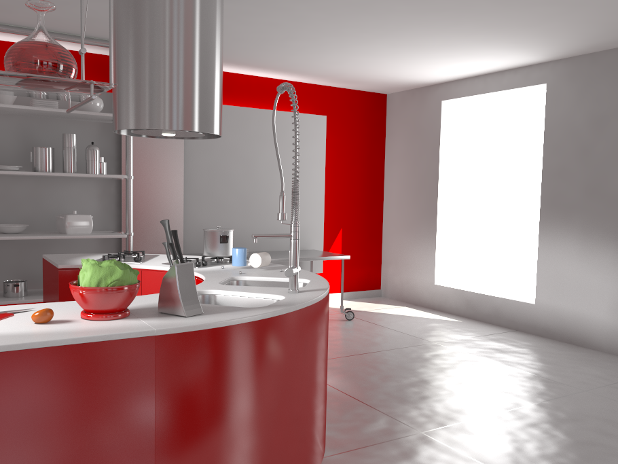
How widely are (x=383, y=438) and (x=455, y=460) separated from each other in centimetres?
42

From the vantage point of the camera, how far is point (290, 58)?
582cm

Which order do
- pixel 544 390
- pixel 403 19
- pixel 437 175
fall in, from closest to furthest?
pixel 544 390
pixel 403 19
pixel 437 175

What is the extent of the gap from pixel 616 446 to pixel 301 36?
3713mm

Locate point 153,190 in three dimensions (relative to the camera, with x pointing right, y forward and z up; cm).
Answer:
(-150, 583, 40)

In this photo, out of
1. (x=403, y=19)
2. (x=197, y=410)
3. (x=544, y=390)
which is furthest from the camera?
(x=403, y=19)

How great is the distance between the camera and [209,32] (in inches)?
138

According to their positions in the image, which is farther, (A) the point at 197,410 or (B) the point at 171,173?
(B) the point at 171,173

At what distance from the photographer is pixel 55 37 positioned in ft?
16.6

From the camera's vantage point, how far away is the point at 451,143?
695cm

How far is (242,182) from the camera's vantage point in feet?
21.0

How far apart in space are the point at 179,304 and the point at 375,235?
228 inches

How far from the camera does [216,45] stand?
3571mm

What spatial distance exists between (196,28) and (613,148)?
3642mm

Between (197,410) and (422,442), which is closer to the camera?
(197,410)

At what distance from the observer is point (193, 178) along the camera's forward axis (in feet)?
20.0

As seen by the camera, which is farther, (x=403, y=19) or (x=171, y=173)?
(x=171, y=173)

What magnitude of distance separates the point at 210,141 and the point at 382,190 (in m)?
2.52

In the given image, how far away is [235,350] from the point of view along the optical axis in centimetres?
207

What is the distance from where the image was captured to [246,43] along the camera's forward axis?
17.3 feet

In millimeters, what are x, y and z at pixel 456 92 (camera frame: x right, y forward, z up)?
(1623, 6640, 1544)

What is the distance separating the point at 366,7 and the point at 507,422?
9.37ft

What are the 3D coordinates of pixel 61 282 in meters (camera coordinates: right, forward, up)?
(-1.40, 3.42, -0.29)
